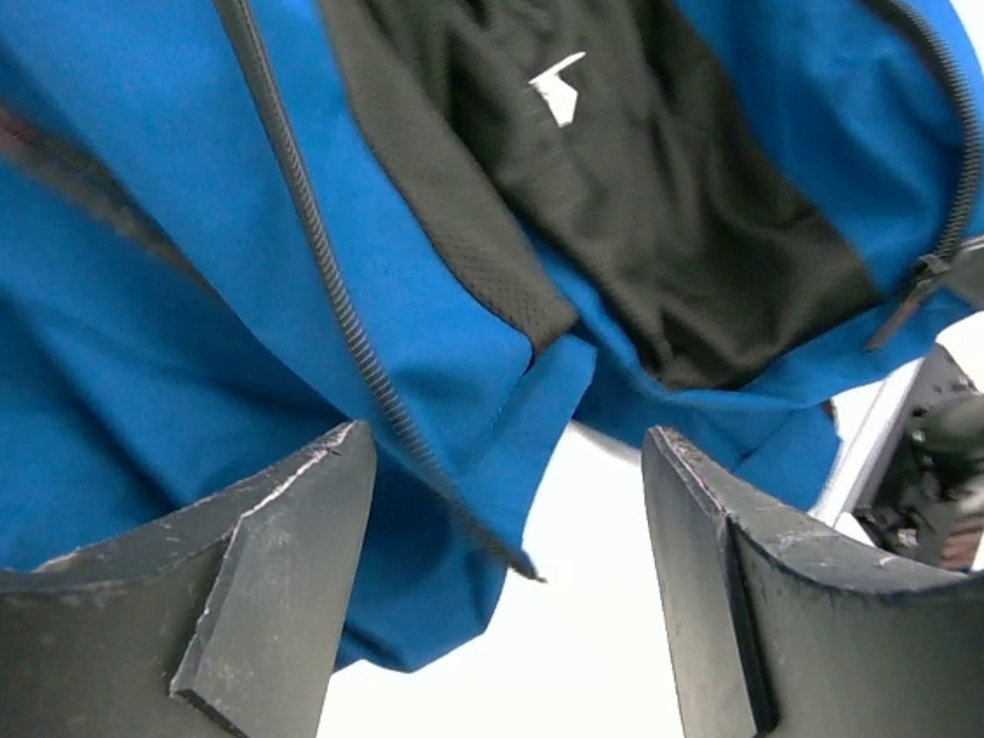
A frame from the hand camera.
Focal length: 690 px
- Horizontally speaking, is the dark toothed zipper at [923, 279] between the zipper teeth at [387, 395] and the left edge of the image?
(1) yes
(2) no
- 2
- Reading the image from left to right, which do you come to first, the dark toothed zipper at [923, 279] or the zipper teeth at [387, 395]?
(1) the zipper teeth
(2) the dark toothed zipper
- 1
